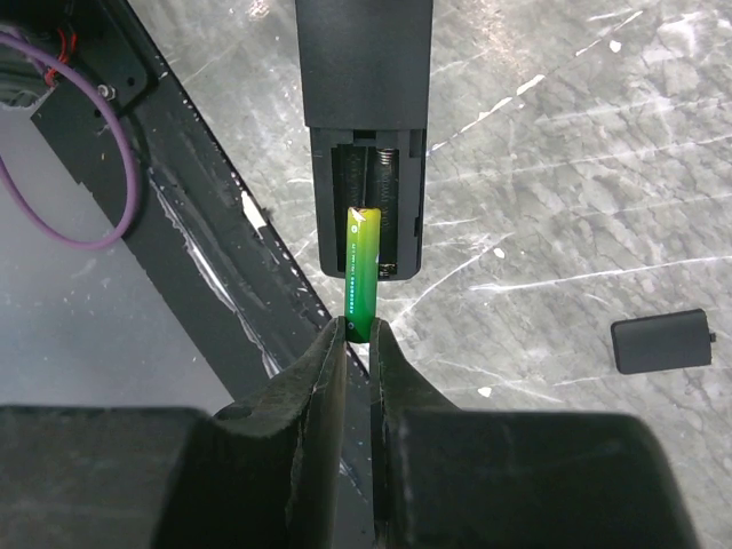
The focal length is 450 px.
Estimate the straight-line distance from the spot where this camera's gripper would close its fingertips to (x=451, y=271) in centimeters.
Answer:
18.4

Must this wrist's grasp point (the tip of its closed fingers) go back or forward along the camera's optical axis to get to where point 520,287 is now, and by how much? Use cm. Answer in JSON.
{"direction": "forward", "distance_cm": 16.4}

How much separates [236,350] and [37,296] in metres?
0.20

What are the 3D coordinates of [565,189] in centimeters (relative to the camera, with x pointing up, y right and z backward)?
(5.4, 12.5, -29.2)

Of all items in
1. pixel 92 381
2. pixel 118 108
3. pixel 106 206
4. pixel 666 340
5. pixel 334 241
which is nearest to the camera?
pixel 334 241

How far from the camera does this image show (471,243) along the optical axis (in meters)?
0.31

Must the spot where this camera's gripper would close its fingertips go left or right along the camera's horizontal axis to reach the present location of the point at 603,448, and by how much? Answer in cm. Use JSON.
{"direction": "right", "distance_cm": 2.2}

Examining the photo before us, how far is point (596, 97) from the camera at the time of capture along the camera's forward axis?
0.28m

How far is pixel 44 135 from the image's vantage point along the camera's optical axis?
36.6 cm

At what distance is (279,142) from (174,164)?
9.0 centimetres

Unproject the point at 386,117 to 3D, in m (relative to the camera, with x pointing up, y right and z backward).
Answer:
(0.047, 0.004, -0.136)

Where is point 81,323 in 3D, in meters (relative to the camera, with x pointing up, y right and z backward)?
(-0.046, -0.266, -0.405)

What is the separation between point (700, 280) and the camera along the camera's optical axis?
0.942 feet

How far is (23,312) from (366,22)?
45.2cm

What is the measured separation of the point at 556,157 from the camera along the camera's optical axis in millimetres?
289

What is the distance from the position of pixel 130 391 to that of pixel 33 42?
29.3 centimetres

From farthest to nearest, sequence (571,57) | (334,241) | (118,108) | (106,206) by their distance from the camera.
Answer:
(106,206), (118,108), (571,57), (334,241)

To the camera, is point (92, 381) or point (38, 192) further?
point (92, 381)

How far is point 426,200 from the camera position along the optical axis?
314 mm

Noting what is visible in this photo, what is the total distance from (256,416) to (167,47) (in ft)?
1.15

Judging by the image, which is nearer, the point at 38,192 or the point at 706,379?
the point at 706,379

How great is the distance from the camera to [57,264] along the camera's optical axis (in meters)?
0.40

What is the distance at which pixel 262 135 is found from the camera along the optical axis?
0.33 metres

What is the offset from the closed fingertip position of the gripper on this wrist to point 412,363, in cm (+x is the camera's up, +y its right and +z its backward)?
(-5.1, 3.4, -19.6)

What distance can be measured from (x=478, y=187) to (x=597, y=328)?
0.13 metres

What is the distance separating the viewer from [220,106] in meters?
0.33

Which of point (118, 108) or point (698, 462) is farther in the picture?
point (118, 108)
